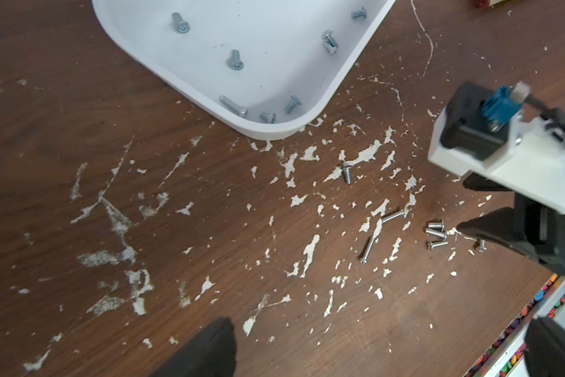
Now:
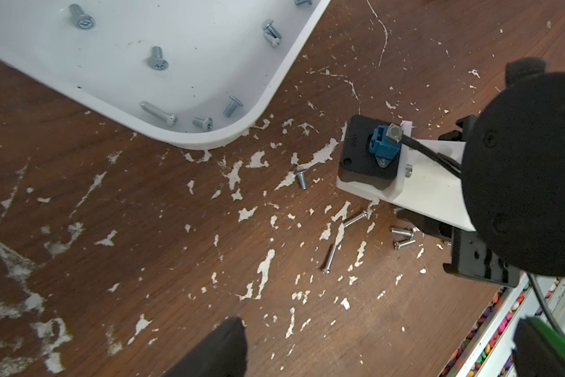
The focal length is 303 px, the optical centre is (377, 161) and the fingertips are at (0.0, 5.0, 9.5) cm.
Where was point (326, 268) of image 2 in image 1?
[363, 257]
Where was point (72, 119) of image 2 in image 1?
[167, 107]
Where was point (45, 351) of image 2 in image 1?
[134, 295]
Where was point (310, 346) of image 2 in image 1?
[344, 327]
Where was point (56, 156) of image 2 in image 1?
[153, 136]
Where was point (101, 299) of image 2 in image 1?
[177, 258]
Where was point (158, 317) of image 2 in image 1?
[220, 281]
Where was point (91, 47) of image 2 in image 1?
[186, 48]
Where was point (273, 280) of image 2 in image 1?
[316, 262]
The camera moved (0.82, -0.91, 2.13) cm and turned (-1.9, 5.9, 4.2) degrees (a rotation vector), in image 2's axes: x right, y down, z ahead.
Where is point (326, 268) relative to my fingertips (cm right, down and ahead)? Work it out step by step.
Same point in image 1: (363, 257)
Lens distortion: small
Without the rotation = (363, 257) rotated by (1.9, -5.9, -4.2) degrees = (339, 249)
Disparity in y = 249 - 268 = -19 px
Pixels from centre = 249 - 161 = 88 px
Depth = (focal length * move down - pixels from centre * move ahead) / disparity = (303 * (-0.91) - 88 * 2.13) / (-19) = (-275.73 - 187.44) / (-19) = -463.17 / (-19) = 24.4 cm
Right of the camera: about -4.1 cm
Down from the camera: about 8.0 cm
Offset = (right, down, depth) - fingertips = (-4.1, 8.0, 24.4) - (0.0, 5.0, 9.5) = (-4.1, 3.0, 14.9) cm
Between the fingers? no
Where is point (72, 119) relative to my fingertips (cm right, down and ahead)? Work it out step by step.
Same point in image 1: (167, 107)
Lens distortion: small
Without the rotation = (167, 107) rotated by (1.9, -5.9, -4.2) degrees = (111, 110)
Disparity in x = 111 - 72 = 39 px
Pixels from centre = 111 - 377 = -266 px
Depth = (focal length * move right - pixels from centre * move ahead) / disparity = (303 * 0.82 - (-266) * 2.13) / 39 = (248.46 - (-566.58)) / 39 = 815.04 / 39 = 20.9 cm
Right of the camera = (x - centre x) * depth / focal length = (72 - 377) * 20.9 / 303 = -21.0 cm
Down from the camera = (y - centre y) * depth / focal length = (119 - 161) * 20.9 / 303 = -2.9 cm
Offset = (right, down, depth) - fingertips = (-21.0, -2.9, 20.9) - (0.0, 5.0, 9.5) = (-21.0, -7.9, 11.4) cm
Between the fingers? no
